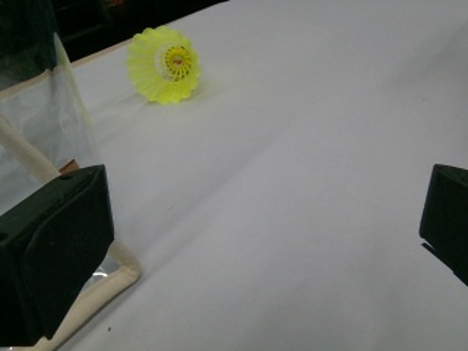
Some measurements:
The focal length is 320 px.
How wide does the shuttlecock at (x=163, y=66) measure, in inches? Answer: I'd estimate 2.5 inches.
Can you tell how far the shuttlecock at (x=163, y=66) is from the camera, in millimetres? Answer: It's about 288 millimetres away.
